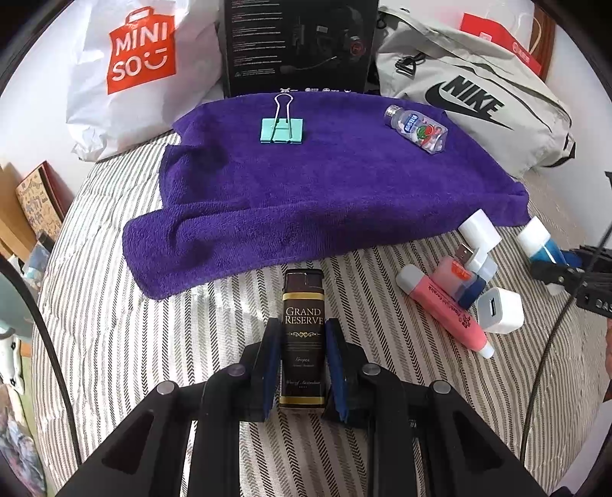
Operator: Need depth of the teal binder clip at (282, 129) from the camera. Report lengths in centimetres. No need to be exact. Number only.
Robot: 21
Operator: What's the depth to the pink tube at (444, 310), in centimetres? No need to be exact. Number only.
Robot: 12
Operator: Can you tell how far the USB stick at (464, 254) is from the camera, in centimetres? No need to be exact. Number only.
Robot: 15
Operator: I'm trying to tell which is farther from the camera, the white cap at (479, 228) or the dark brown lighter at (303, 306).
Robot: white cap
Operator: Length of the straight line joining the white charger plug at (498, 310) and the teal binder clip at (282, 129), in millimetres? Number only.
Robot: 241
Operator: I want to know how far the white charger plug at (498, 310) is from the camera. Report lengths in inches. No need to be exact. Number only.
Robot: 4
